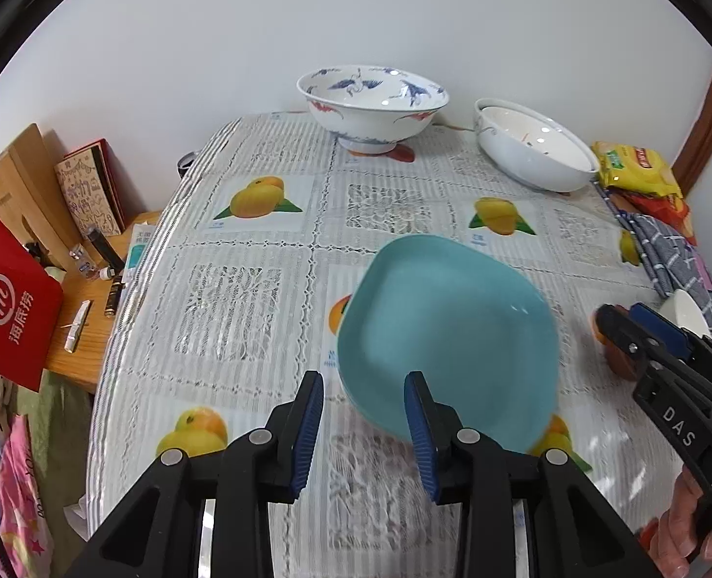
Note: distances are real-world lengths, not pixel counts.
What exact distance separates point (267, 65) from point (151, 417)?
46.3 centimetres

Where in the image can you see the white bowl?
[534,148]

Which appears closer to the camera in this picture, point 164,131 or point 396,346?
point 396,346

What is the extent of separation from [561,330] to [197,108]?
0.583 meters

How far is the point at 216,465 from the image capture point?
0.067 metres

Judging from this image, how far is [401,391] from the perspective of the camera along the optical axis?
0.169 metres

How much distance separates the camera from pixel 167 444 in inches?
5.93

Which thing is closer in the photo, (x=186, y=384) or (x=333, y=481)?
(x=333, y=481)

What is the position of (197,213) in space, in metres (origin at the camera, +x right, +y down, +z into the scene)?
(-0.161, -0.078, 0.269)

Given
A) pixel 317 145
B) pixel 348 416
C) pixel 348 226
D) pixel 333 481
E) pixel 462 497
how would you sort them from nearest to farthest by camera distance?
pixel 462 497 < pixel 333 481 < pixel 348 416 < pixel 348 226 < pixel 317 145

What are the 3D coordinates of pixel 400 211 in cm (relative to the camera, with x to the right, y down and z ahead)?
(4.2, -7.4, 27.7)

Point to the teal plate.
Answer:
(449,335)

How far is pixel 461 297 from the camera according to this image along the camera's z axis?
0.679 ft

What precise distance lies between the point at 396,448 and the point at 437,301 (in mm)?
103

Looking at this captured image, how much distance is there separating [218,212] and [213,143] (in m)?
0.164

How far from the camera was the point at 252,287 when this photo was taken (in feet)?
0.732

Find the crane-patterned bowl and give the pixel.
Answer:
[372, 104]

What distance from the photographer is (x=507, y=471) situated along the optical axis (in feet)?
0.188

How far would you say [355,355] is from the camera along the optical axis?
172 millimetres

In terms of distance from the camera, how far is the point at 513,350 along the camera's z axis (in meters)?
0.189
